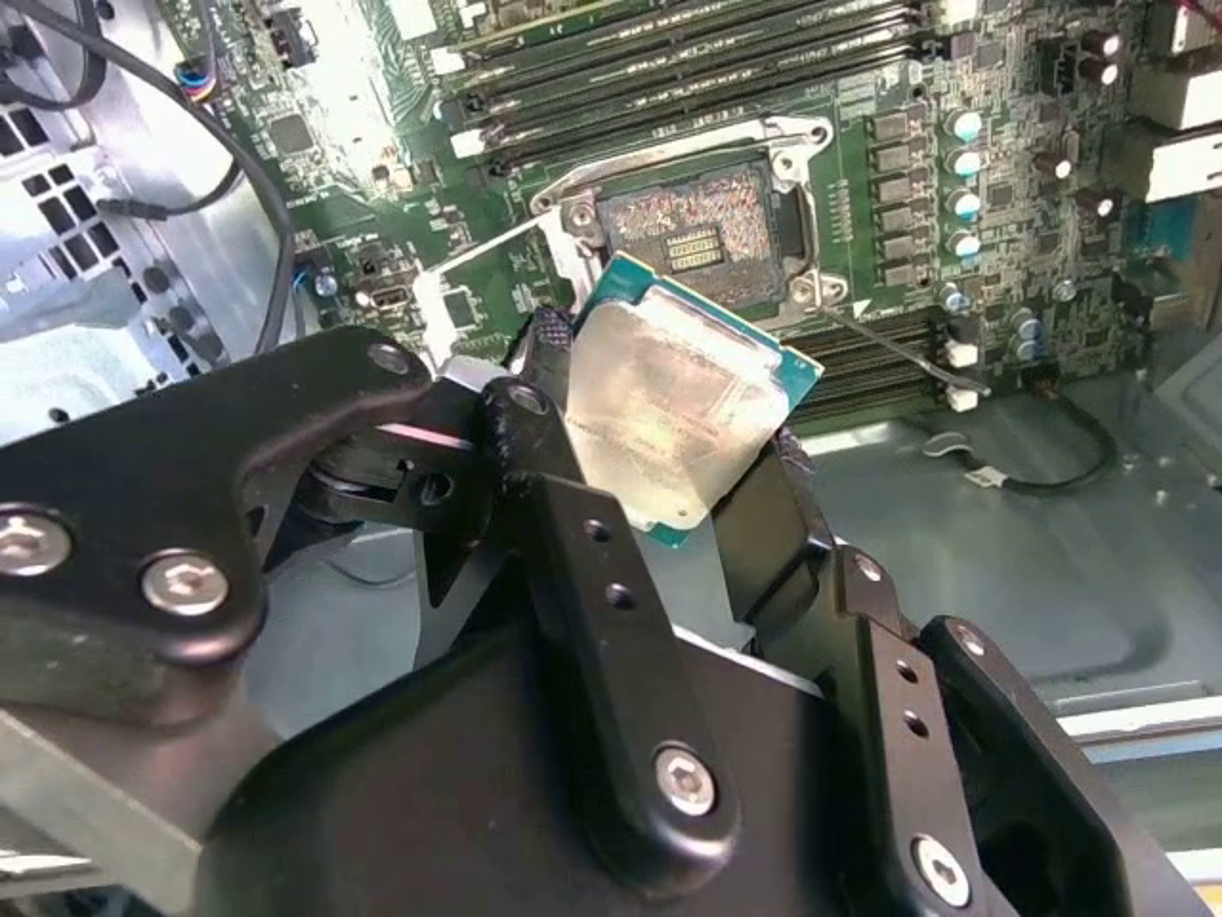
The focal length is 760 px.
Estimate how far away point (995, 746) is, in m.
0.098
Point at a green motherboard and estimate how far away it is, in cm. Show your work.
Pixel: (417, 125)
Edge pixels: (293, 213), (1192, 213)
Span in the image = 1192 - 293 = 899 px
Real span ≈ 30.3 cm
Distance = focal length * real span / span in the image = 760 * 30.3 / 899 = 25.6 cm
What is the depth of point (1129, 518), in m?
0.241
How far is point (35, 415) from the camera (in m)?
0.218
